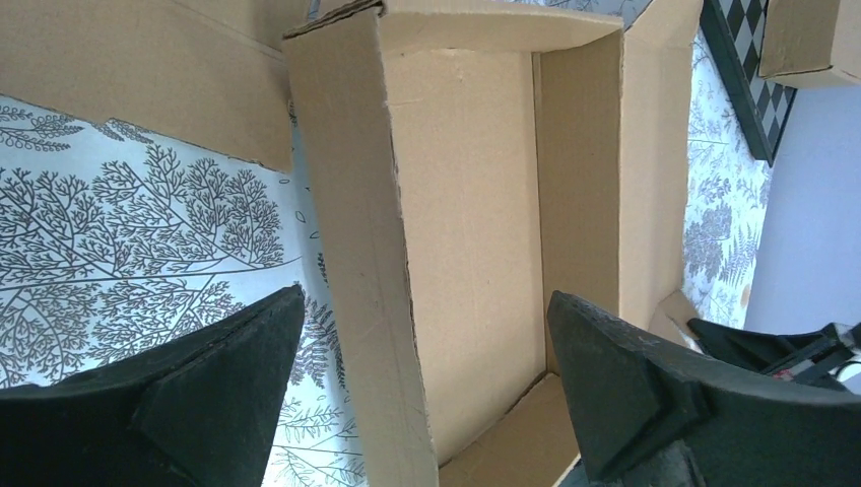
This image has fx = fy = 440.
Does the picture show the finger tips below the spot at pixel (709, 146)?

yes

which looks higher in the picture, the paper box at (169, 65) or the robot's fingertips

the paper box at (169, 65)

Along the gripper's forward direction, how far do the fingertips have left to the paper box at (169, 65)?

7.0 centimeters

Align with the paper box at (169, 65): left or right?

left

